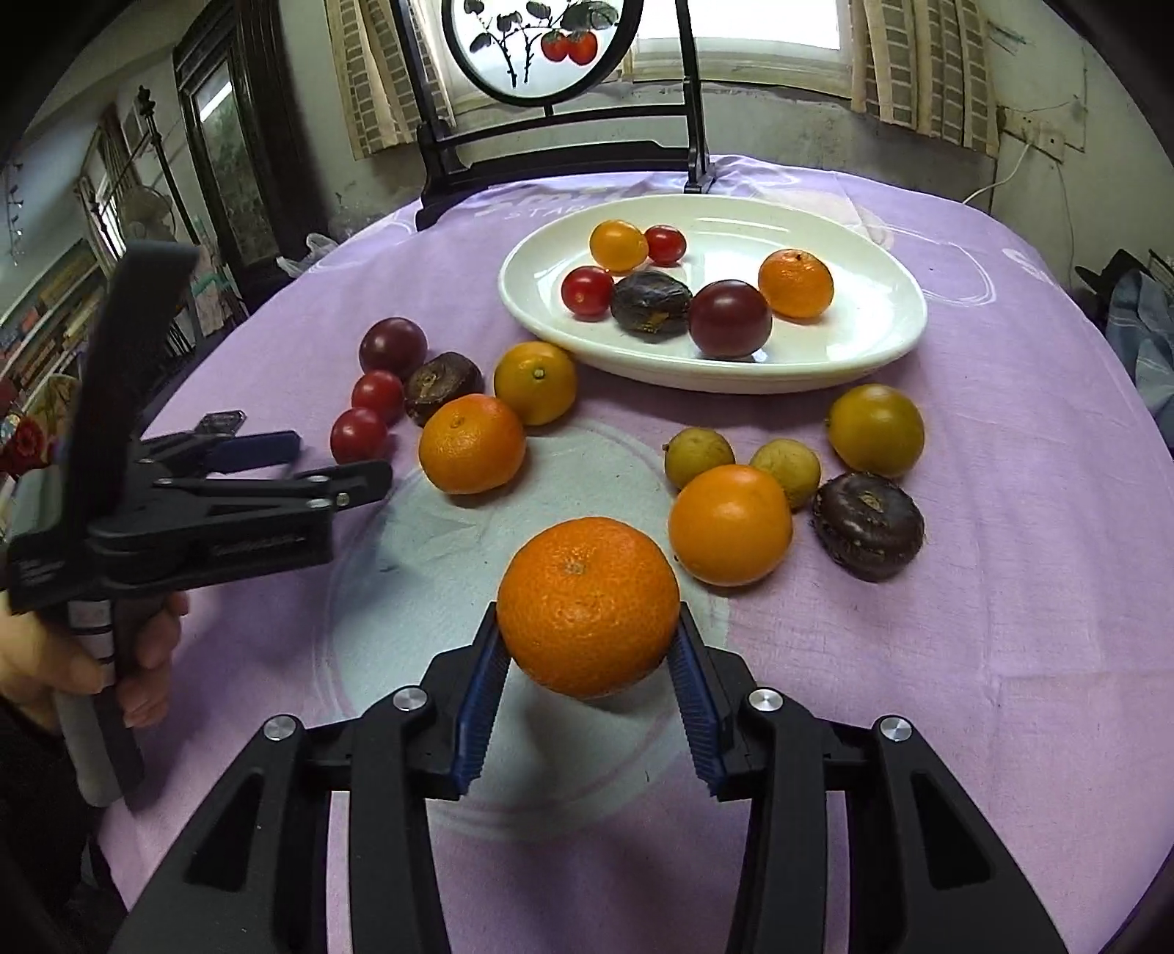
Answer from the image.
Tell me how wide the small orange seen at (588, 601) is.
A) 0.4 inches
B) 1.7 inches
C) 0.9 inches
B) 1.7 inches
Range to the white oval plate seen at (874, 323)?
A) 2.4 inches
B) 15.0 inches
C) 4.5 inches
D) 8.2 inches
D) 8.2 inches
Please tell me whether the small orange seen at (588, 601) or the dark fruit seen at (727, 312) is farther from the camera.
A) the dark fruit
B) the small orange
A) the dark fruit
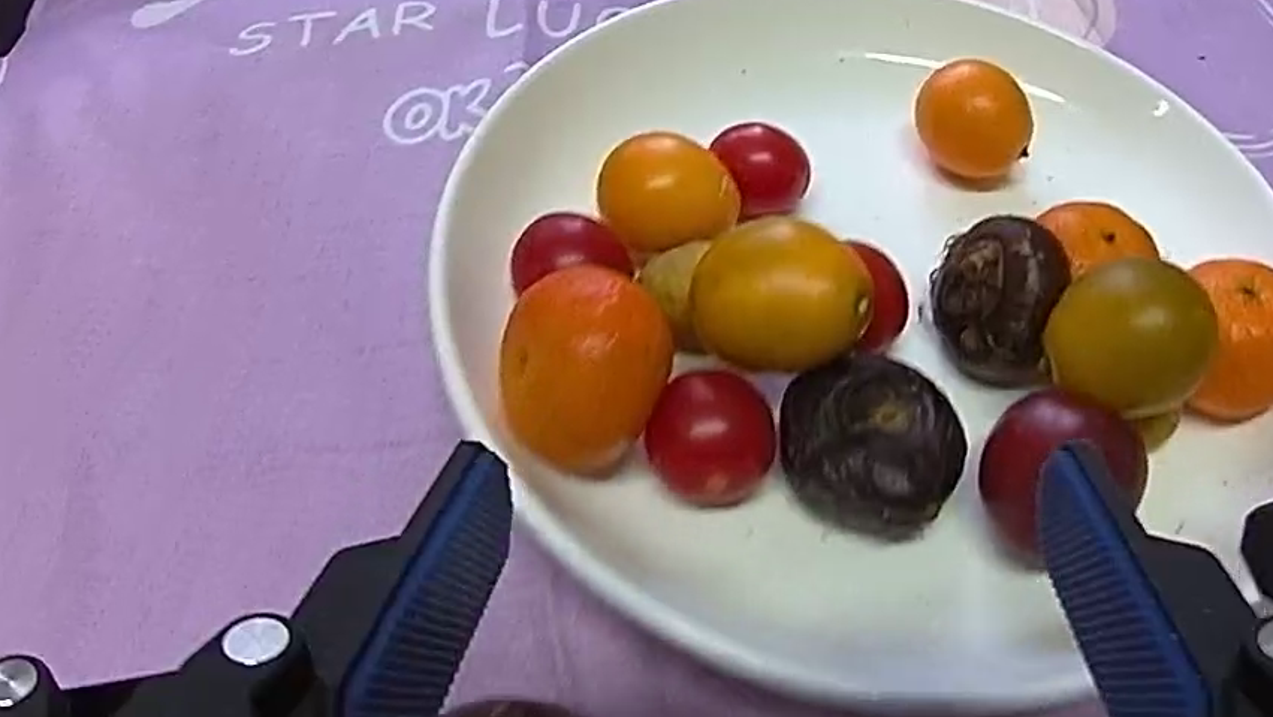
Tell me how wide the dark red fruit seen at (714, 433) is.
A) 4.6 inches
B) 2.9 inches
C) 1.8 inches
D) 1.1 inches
D) 1.1 inches
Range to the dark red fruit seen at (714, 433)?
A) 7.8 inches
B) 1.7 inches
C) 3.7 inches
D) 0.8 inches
A) 7.8 inches
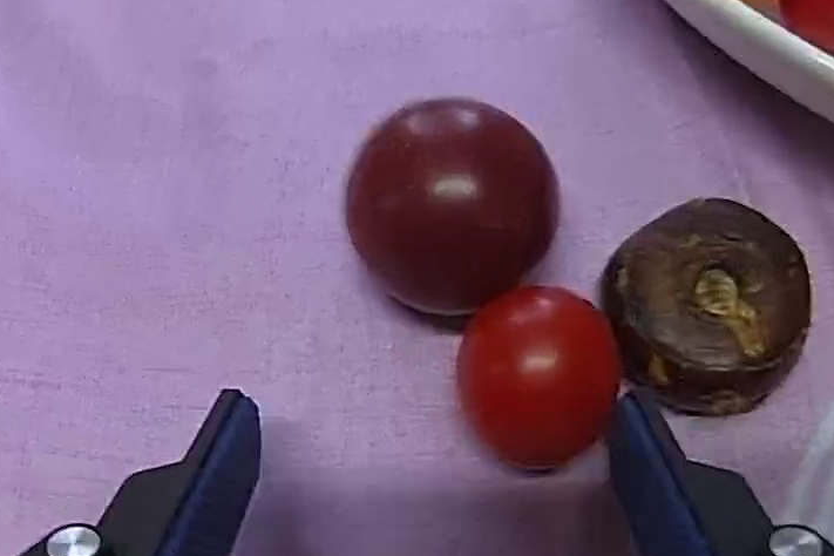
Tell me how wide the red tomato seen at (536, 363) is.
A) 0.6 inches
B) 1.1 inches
B) 1.1 inches
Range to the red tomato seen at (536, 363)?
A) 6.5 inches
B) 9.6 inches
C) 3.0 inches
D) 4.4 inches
D) 4.4 inches
